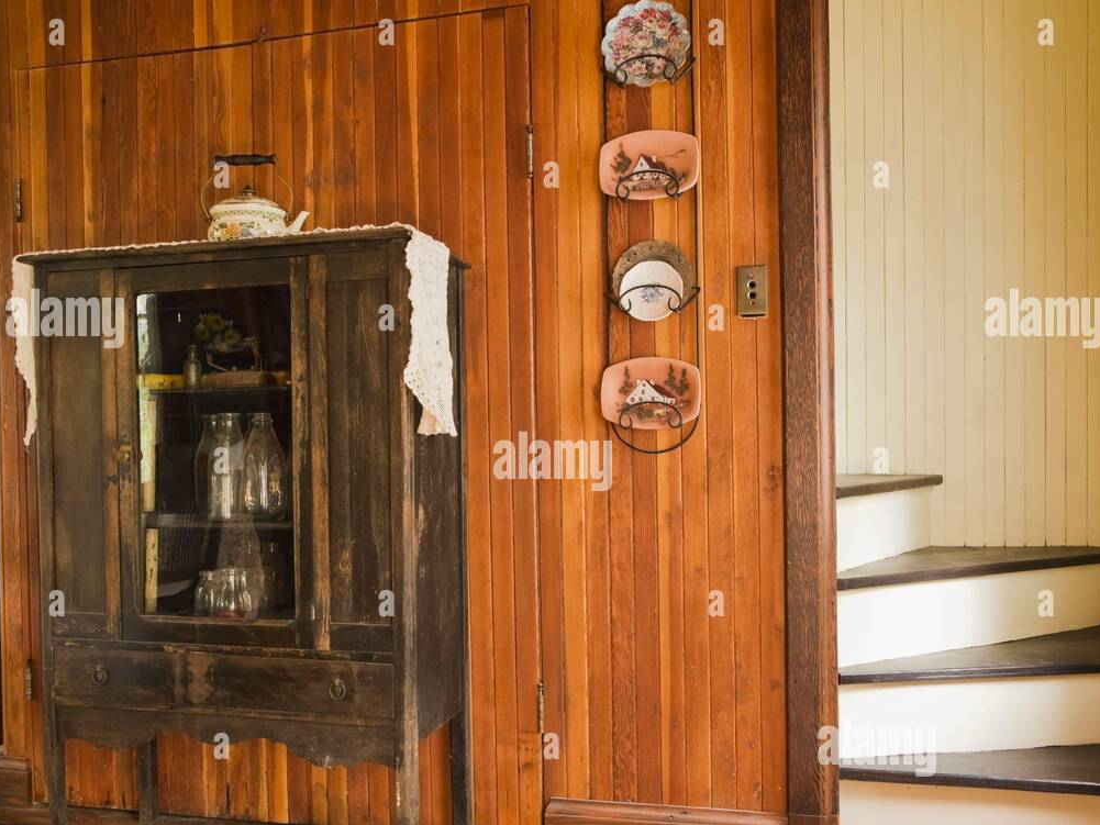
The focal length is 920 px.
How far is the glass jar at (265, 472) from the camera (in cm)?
241.0
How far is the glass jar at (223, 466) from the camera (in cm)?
244.3
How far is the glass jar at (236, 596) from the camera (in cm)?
242.8
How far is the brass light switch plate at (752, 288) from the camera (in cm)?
245.5
